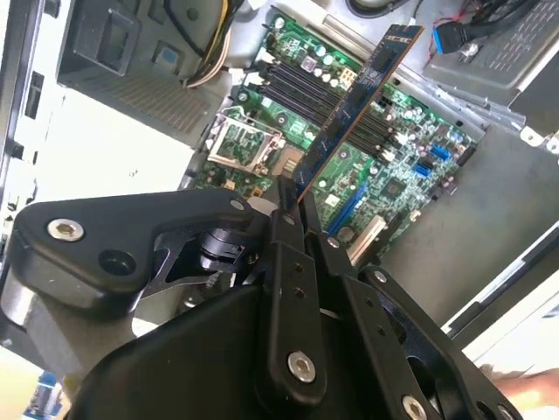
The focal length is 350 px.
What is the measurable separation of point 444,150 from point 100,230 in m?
0.357

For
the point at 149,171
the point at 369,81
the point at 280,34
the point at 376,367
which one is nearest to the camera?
the point at 376,367

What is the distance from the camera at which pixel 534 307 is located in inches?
10.23

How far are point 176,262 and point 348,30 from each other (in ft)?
0.977

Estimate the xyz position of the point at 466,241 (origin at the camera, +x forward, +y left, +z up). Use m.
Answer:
(0.324, -0.177, -0.031)

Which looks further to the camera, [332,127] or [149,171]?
[149,171]

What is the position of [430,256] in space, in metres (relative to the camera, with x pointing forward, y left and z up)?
(0.360, -0.158, -0.049)

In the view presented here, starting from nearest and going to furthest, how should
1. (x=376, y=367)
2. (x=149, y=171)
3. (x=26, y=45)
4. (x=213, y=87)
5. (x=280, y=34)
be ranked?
(x=376, y=367), (x=26, y=45), (x=149, y=171), (x=280, y=34), (x=213, y=87)

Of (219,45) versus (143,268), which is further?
(219,45)

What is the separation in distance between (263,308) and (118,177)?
0.173 metres

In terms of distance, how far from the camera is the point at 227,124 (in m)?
0.321

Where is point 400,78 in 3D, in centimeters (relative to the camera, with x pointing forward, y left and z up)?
(33.6, -11.9, 12.8)

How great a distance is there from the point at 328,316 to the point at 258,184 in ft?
0.965

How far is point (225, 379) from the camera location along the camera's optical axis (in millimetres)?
62

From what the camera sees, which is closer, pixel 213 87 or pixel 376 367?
pixel 376 367

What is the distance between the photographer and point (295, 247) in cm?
10.8

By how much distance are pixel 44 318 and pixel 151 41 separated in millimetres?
312

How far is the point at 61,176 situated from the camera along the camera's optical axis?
214 millimetres

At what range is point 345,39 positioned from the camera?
0.318 m

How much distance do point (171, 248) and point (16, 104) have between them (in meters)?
0.155

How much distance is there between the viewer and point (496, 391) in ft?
0.280

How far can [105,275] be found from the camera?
0.065m

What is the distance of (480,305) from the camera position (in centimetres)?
26.3
